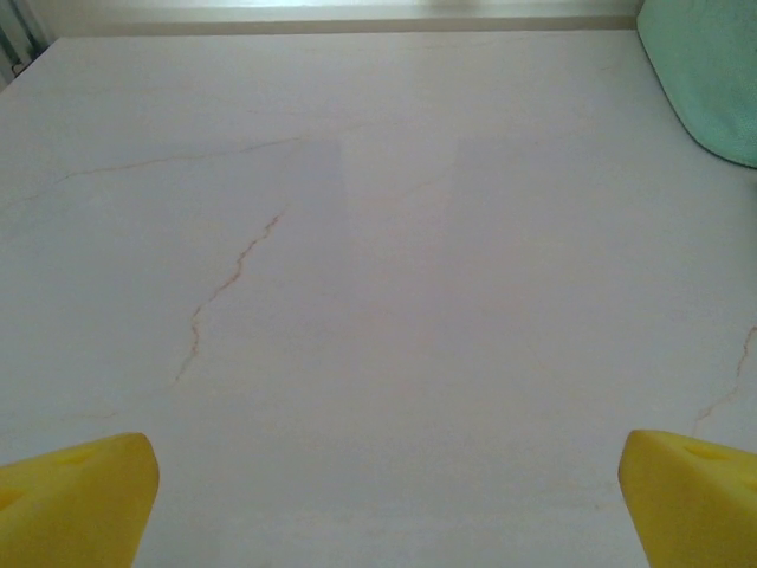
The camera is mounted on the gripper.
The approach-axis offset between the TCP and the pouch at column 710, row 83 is 8.3 inches.
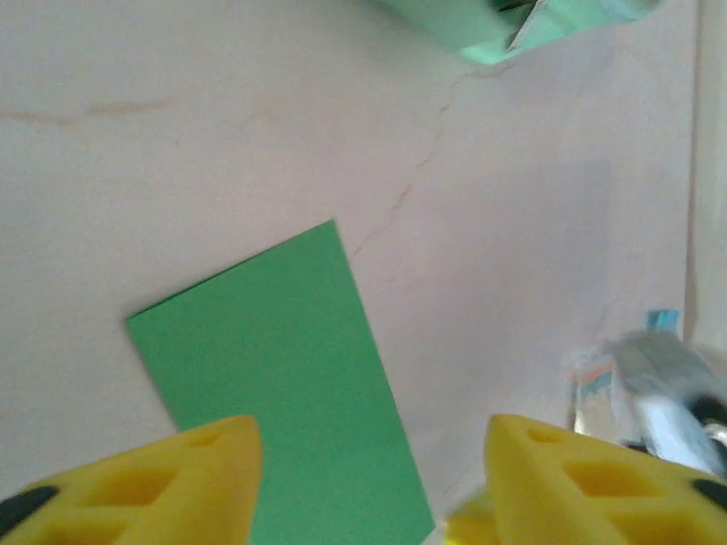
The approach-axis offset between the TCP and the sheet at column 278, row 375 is 3.4 inches.
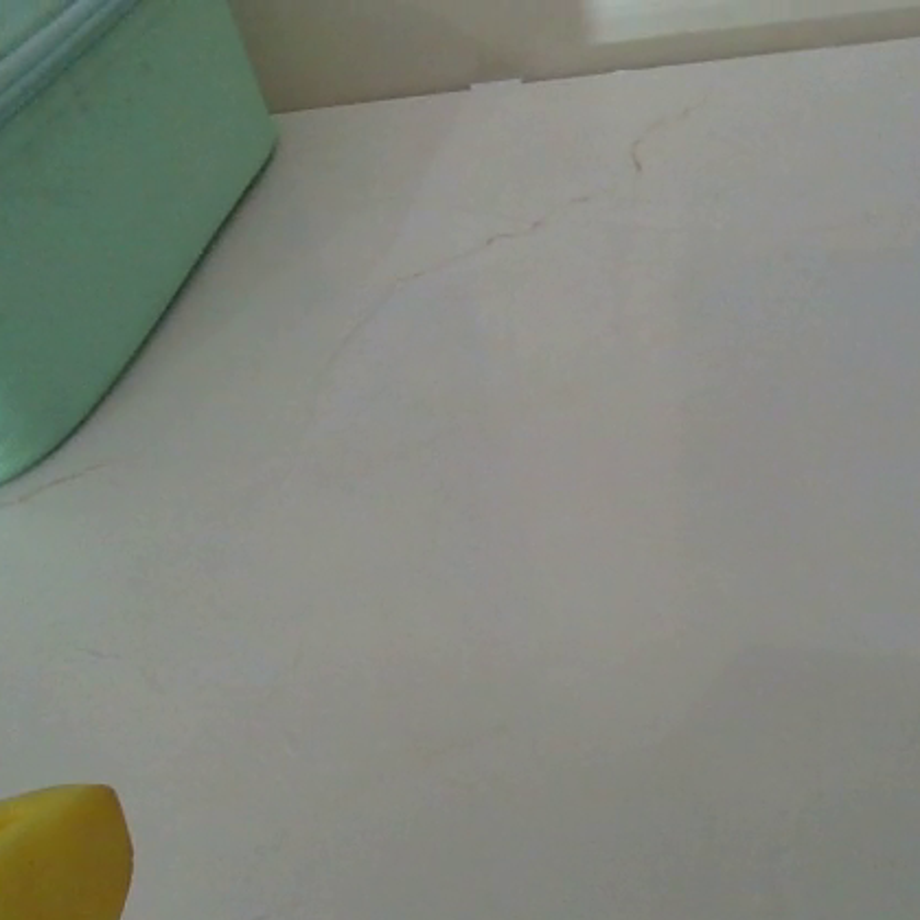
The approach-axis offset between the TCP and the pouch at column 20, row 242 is 6.6 inches.
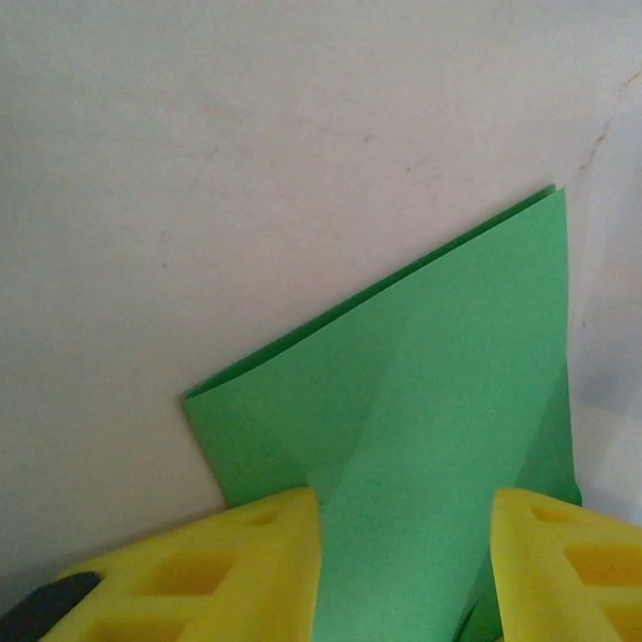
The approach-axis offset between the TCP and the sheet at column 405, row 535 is 0.6 inches.
